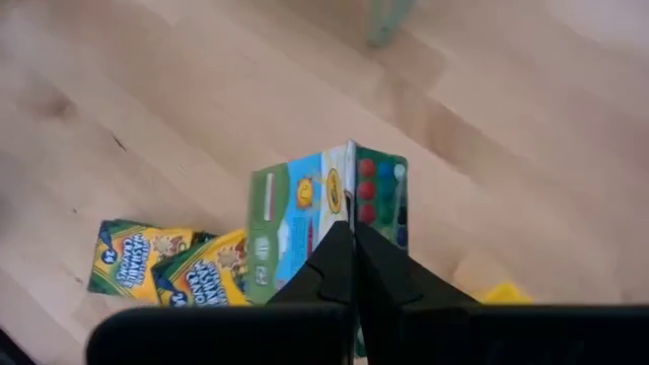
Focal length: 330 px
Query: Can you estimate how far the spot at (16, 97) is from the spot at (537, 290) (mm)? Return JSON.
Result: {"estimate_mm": 603}
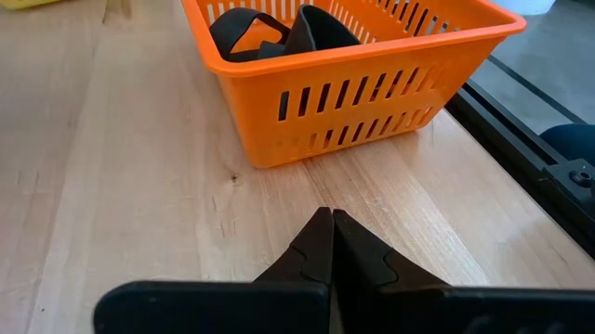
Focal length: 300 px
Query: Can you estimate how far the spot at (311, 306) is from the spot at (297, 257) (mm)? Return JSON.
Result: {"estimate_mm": 34}
